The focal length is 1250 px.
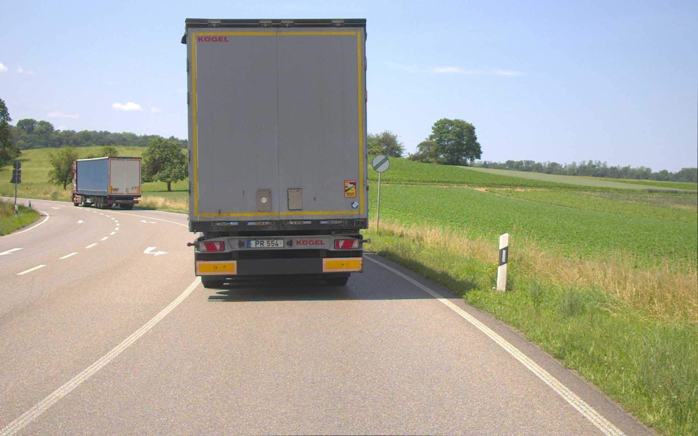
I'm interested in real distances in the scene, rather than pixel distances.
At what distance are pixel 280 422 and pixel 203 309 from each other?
8.31m

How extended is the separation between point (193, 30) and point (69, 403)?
8.67 metres

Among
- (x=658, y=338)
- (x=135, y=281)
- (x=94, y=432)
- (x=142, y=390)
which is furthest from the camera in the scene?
(x=135, y=281)

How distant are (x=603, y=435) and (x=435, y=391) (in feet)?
6.46

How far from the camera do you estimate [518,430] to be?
27.2 ft

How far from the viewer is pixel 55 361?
1161 centimetres

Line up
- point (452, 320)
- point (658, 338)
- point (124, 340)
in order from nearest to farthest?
point (658, 338) → point (124, 340) → point (452, 320)

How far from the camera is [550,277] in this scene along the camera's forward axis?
20.2 meters

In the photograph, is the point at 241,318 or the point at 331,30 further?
the point at 331,30

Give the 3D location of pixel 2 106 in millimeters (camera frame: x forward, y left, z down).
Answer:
(79509, 21979, -6779)

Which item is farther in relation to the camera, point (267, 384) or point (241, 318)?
point (241, 318)

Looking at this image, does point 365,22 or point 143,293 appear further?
point 143,293

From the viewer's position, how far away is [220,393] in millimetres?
9686

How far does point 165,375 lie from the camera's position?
10585 millimetres

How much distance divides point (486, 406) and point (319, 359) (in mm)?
2685

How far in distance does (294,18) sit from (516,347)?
6459 mm

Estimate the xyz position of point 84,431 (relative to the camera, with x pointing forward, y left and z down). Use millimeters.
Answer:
(8076, 1697, 1403)

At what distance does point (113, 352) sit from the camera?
1216cm

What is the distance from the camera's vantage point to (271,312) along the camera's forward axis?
16.2 meters

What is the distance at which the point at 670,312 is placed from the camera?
13919mm

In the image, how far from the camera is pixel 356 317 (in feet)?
51.1

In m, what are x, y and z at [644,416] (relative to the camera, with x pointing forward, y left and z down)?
(8.70, -2.08, 1.41)

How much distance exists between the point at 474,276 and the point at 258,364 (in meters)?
10.6
